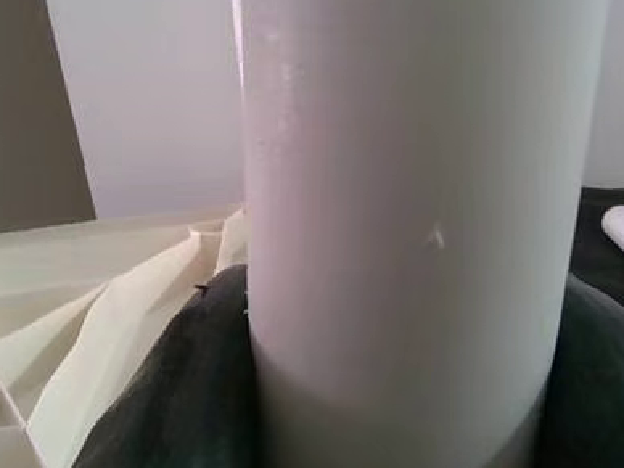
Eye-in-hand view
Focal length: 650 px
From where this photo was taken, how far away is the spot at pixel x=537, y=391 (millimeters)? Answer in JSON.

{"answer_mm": 66}

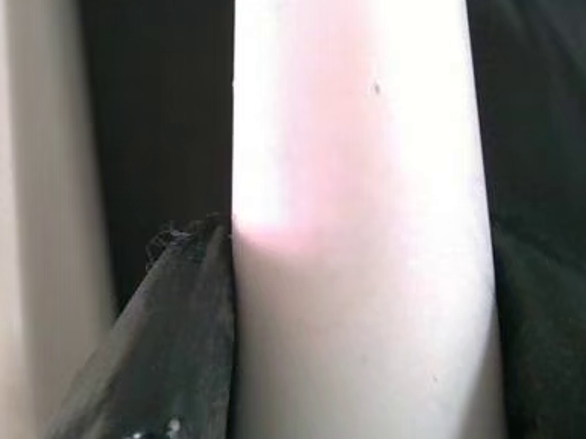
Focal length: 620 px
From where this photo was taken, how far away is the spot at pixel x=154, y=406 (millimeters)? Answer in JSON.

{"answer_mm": 62}

